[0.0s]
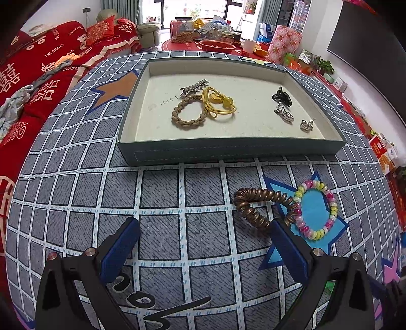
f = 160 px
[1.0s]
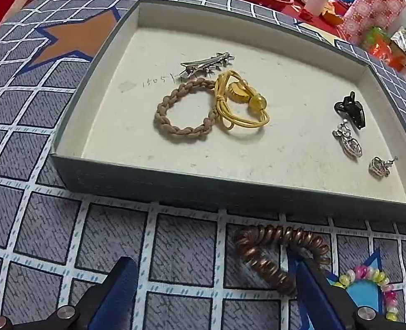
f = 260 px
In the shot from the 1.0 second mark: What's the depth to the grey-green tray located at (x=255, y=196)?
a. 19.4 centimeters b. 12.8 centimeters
b.

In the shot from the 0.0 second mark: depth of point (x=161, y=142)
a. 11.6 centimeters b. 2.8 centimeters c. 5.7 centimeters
a.

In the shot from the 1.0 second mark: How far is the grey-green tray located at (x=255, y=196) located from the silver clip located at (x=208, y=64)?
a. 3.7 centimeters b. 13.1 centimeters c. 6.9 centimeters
b.

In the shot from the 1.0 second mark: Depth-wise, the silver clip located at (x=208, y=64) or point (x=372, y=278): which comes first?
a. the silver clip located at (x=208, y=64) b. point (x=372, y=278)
b.

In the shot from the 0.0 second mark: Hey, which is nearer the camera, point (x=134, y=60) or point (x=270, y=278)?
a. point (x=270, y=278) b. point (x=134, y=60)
a.

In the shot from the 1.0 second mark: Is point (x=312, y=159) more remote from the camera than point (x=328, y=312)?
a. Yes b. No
a.

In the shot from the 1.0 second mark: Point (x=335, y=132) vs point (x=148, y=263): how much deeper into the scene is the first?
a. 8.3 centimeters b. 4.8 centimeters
a.

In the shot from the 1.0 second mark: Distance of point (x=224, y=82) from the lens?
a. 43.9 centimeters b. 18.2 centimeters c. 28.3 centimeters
b.

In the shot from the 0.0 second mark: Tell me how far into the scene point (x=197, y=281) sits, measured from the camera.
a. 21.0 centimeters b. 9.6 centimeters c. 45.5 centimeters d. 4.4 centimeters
b.

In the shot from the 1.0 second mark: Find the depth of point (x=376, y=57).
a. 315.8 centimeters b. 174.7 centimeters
b.

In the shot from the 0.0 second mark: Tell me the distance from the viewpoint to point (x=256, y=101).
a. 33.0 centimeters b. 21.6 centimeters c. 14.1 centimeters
b.

